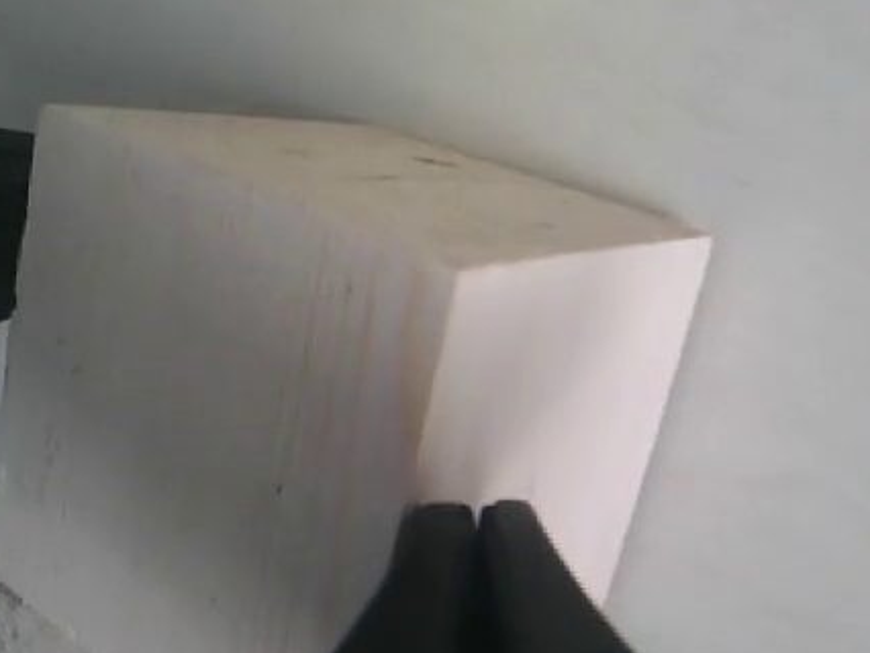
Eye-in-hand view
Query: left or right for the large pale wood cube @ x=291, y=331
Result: left
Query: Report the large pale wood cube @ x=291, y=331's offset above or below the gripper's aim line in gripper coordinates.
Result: up by 1.0in
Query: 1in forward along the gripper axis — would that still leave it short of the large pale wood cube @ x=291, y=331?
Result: no
